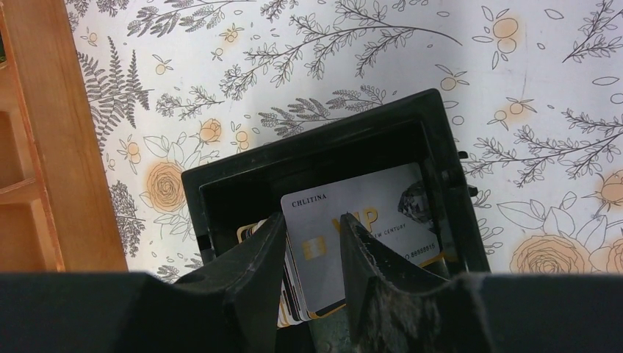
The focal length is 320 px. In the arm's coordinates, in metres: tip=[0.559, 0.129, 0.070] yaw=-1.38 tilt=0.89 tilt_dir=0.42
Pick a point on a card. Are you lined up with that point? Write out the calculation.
Card: pixel (381, 195)
Where the gripper would land if lowered vertically: (312, 219)
Gap right in the image ≈ 0.031 m
Gap up in the image ≈ 0.011 m
Image right, in the arm's axes = (cos(yaw), sin(yaw)) = (cos(-1.38), sin(-1.38)) = (0.190, -0.982)
Image up, in the arm's axes = (-sin(yaw), cos(yaw)) = (0.982, 0.190)
Move = gap right × image right + gap up × image up = 0.031 × (0.190, -0.982) + 0.011 × (0.982, 0.190) = (0.017, -0.028) m
New position = tip + move = (0.559, 0.129) + (0.017, -0.028) = (0.576, 0.101) m
Length of the move = √(0.017² + (-0.028)²) = 0.033 m
Lined up (within 0.02 m)? 0.033 ≥ 0.02, so no
